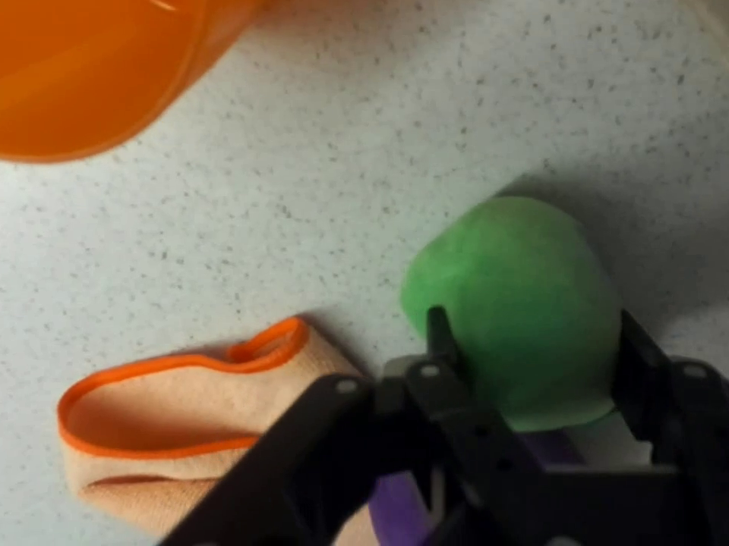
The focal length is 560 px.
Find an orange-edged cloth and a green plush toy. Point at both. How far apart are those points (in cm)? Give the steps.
Orange-edged cloth: pixel (174, 425), depth ≈ 23.3 cm
Green plush toy: pixel (519, 281), depth ≈ 14.4 cm
Difference across the image ≈ 14.2 cm
Depth difference = 23.3 − 14.4 = 8.9 cm
Total distance = √(difference across the image² + depth difference²) = √(14.2² + 8.9²) = 16.8 cm
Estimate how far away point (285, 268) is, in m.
0.196
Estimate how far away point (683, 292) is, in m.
0.186
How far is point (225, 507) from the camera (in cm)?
8.6
